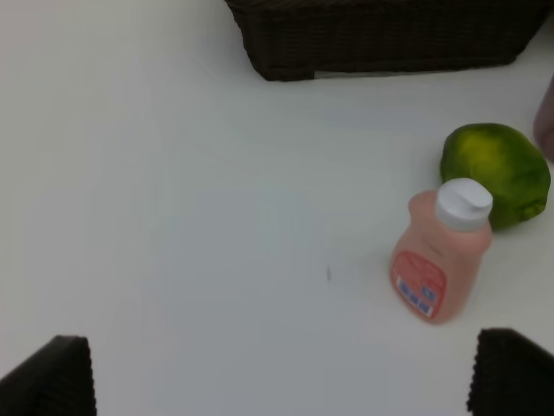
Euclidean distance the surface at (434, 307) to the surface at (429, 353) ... 3.0 cm
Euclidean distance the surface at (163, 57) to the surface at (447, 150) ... 27.2 cm
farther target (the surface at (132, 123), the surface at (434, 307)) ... the surface at (132, 123)
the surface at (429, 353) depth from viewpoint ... 38.1 cm
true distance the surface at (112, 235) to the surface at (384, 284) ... 19.5 cm
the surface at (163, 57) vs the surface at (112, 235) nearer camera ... the surface at (112, 235)
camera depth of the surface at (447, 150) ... 43.8 cm
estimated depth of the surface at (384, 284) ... 41.0 cm
